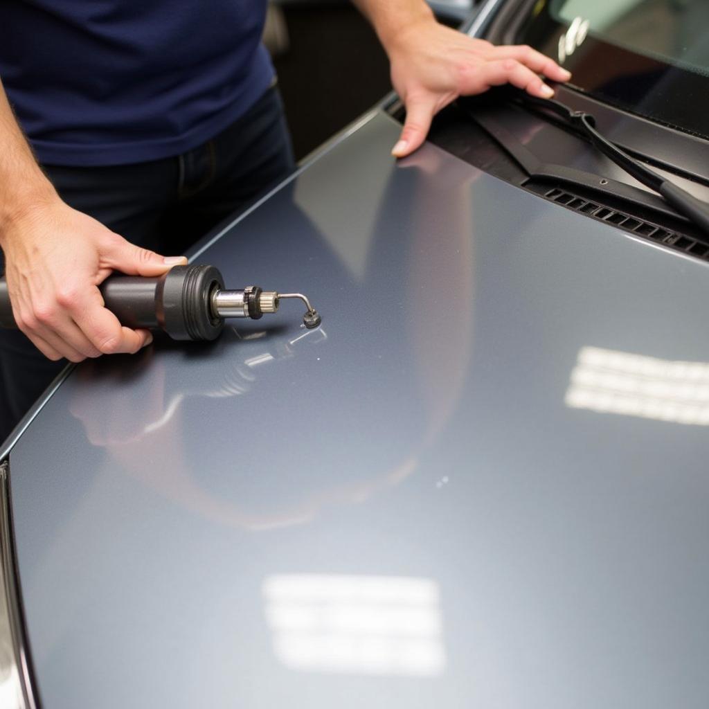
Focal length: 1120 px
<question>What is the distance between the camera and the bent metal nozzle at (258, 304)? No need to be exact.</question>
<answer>928 millimetres</answer>
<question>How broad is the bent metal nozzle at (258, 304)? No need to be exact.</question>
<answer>26 millimetres</answer>
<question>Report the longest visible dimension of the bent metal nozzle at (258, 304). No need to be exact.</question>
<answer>90 millimetres</answer>
